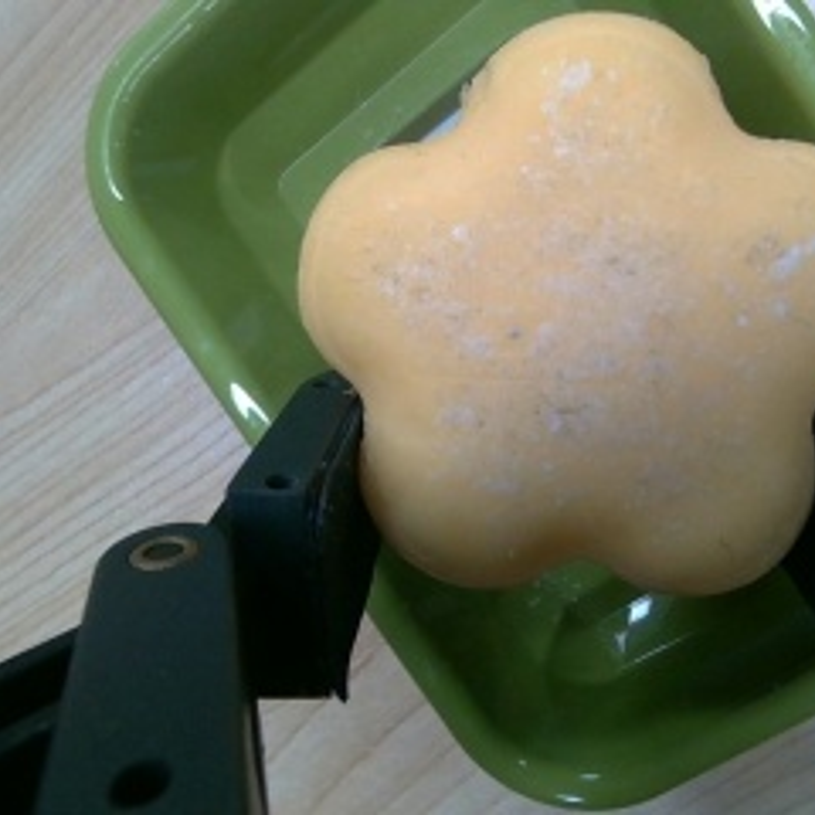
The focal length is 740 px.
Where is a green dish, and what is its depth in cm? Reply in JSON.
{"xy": [602, 687], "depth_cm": 12.8}
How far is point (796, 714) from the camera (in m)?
0.100
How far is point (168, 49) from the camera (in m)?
0.096
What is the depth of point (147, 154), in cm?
10.4
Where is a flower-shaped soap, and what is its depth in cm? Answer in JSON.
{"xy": [602, 273], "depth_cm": 7.1}
